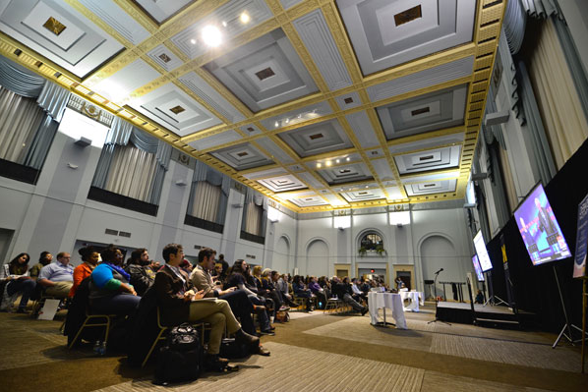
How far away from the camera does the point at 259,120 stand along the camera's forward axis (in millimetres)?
8028

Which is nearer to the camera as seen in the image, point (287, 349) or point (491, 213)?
point (287, 349)

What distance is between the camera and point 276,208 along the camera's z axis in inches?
589

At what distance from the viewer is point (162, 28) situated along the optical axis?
5327 millimetres

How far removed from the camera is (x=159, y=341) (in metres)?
2.29

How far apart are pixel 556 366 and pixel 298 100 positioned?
6.73 metres

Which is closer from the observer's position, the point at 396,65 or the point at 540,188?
the point at 540,188

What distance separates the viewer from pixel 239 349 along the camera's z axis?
97.6 inches

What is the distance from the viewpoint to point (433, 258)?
43.6ft

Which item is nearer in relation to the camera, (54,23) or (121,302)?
(121,302)

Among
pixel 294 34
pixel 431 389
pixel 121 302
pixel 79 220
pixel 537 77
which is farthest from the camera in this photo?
pixel 79 220

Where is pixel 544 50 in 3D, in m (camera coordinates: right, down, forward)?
(3.51, -2.04, 3.66)

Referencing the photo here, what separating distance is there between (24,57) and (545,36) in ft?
32.5

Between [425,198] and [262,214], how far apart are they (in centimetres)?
869

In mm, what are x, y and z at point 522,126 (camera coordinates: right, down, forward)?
(3832, -1170, 4365)

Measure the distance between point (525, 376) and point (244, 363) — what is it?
2.38m

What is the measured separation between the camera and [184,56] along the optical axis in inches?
233

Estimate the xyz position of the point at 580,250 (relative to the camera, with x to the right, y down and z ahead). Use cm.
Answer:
(246, 46, 223)

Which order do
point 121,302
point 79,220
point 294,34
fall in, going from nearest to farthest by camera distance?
point 121,302 → point 294,34 → point 79,220

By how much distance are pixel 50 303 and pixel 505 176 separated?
29.6 feet

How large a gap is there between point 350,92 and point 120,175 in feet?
24.0

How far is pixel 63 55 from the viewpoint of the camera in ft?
19.7

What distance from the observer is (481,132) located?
7.59 metres
